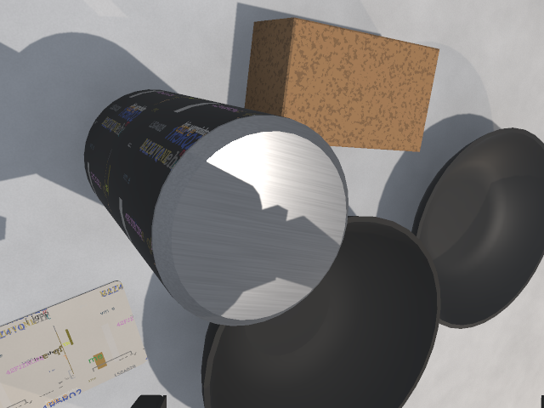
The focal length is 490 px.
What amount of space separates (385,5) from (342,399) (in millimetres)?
247

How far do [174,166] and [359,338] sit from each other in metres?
0.239

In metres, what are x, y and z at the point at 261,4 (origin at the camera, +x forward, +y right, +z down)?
(0.254, -0.005, -0.103)

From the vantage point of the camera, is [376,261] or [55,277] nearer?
[55,277]

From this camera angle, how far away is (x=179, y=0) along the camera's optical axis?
0.234 meters

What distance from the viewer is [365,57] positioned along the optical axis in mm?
244

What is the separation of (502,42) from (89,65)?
11.05 inches

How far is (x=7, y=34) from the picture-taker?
8.04 inches

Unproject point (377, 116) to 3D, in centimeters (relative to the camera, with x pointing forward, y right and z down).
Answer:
(25.7, 5.5, -4.6)

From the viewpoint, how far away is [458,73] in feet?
1.099

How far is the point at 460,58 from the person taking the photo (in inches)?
13.07

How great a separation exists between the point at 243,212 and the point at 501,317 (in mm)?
379

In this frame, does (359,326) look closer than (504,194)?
Yes

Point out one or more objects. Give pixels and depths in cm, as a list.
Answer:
- box (342, 82): 24.1 cm
- bowl (337, 332): 33.3 cm
- card (68, 348): 25.1 cm
- can (220, 201): 13.5 cm

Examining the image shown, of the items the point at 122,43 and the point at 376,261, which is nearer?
the point at 122,43

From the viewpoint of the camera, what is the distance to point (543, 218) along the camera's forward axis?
0.382 m

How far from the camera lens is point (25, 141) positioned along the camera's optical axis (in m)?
0.218

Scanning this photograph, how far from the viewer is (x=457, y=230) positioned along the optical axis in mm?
372
